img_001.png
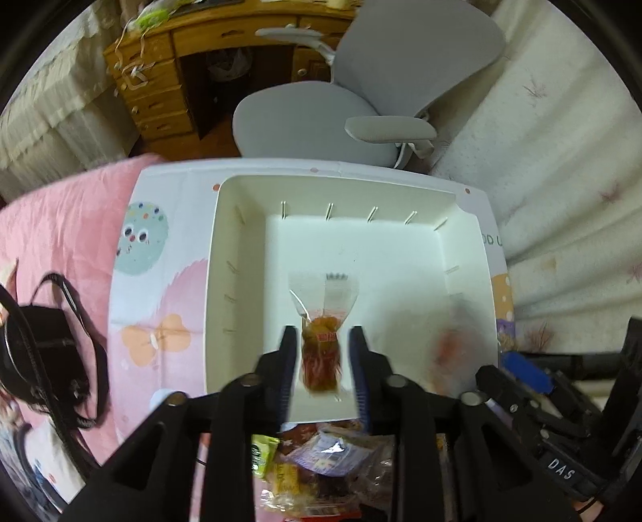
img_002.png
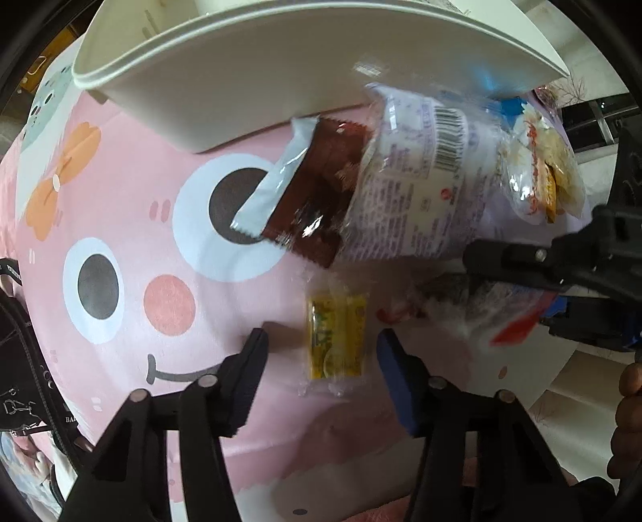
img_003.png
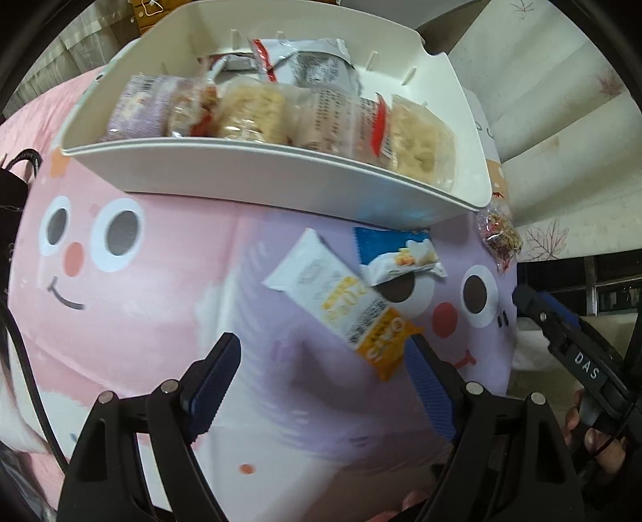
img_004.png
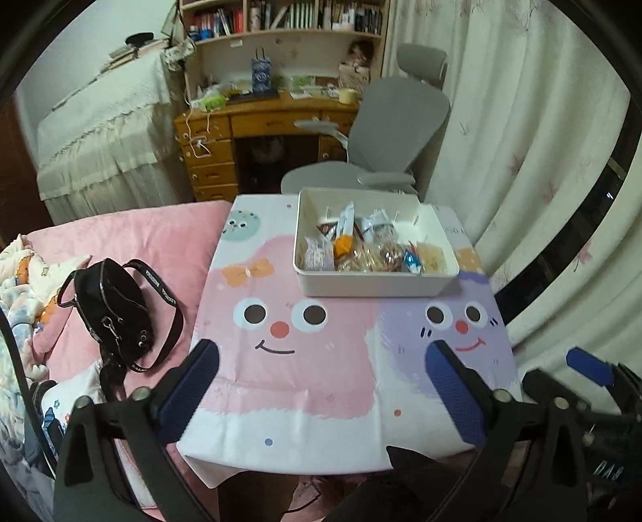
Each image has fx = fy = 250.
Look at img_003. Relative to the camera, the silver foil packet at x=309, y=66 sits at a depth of 0.178 m.
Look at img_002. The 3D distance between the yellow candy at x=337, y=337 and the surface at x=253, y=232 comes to 0.063 m.
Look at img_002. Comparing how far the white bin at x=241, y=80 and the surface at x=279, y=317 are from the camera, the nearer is the white bin at x=241, y=80.
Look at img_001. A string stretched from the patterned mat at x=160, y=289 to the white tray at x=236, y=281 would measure 0.113 m.
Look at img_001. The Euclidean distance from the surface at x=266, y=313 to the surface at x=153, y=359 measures 0.170 m.
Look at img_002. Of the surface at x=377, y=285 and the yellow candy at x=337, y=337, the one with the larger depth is the surface at x=377, y=285.
